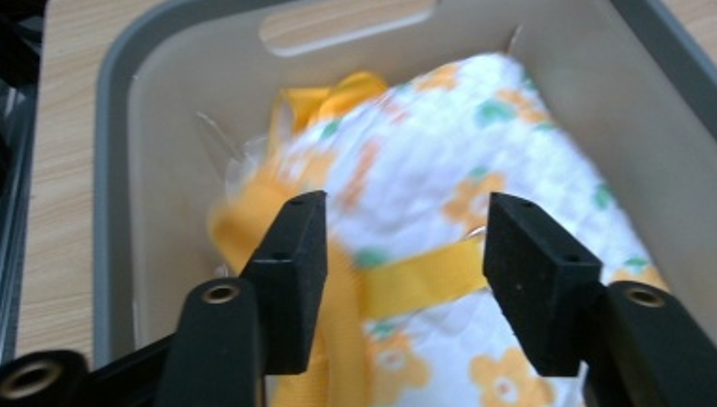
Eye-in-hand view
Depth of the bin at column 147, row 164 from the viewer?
15.2 centimeters
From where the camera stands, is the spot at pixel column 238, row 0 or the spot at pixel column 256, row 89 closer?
the spot at pixel column 238, row 0
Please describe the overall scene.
A translucent plastic bin with a grey rim rests on a light wood-grain surface. Inside it lies a white fabric item printed with orange flowers and green leaves, along with yellow straps. Two black gripper fingers extend into the view from the lower edge.
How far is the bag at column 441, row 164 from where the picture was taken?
16.0 centimeters
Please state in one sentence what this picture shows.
A black robotic gripper is positioned above a plastic bin that holds a white, floral-patterned fabric item with yellow straps.
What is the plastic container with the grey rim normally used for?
It is normally used for storing and carrying items.
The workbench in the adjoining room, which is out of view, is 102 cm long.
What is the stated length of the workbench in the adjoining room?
102 cm
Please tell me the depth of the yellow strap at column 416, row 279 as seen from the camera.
15.3 centimeters
